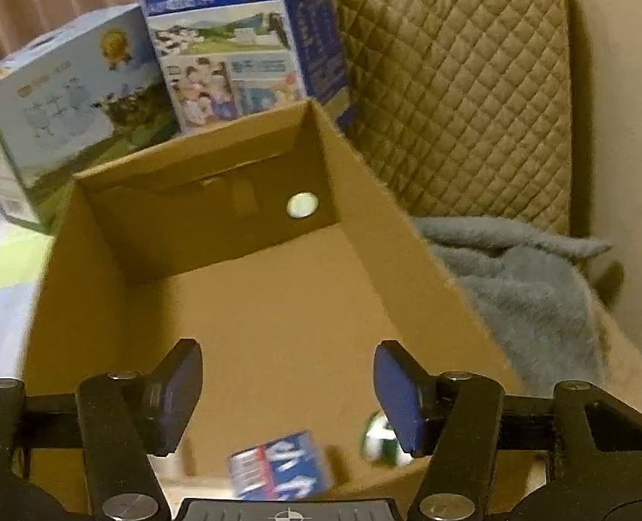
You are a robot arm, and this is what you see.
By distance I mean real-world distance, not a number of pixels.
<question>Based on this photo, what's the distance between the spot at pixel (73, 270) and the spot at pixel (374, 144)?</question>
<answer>488 millimetres</answer>
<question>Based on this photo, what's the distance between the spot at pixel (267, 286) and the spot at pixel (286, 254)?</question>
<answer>42 millimetres</answer>
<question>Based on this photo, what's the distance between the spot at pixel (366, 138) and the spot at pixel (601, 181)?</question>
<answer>444 millimetres</answer>
